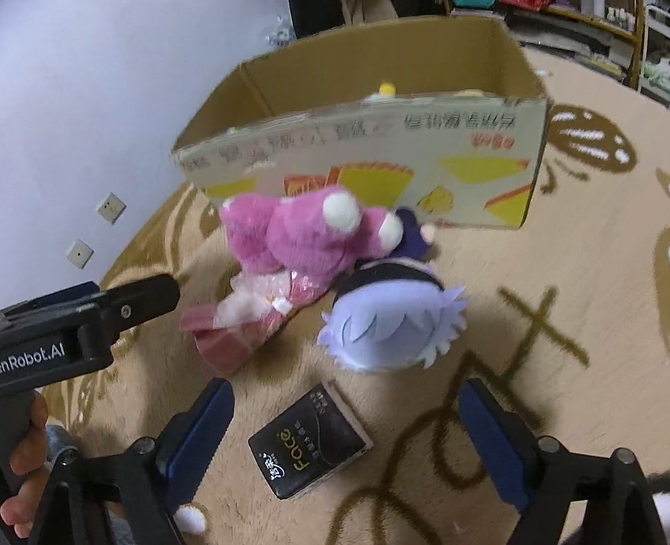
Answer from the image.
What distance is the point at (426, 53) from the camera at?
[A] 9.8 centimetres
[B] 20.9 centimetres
B
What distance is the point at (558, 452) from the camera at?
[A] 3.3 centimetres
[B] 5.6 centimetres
B
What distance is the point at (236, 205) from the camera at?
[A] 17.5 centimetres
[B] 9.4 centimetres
A
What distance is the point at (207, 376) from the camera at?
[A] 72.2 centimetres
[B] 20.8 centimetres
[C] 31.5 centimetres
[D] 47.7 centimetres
B
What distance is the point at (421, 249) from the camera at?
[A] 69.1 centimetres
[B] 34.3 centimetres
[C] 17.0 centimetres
C
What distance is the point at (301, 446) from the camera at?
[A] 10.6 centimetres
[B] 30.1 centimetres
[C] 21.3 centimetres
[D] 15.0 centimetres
D
